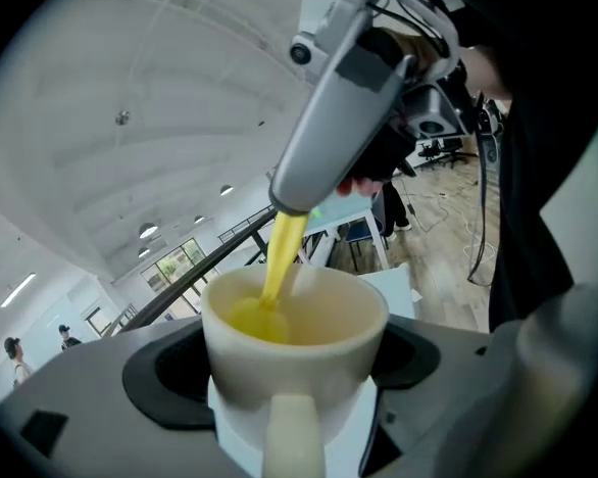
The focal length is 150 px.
Of the pair the spot at pixel (189, 308) and the spot at pixel (242, 236), the one farther out is the spot at pixel (189, 308).
Of the pair the spot at pixel (282, 109) and the spot at pixel (228, 160), the one farther out is the spot at pixel (228, 160).
Of the pair the spot at pixel (301, 173) and the spot at pixel (420, 267), the one farther out is the spot at pixel (420, 267).
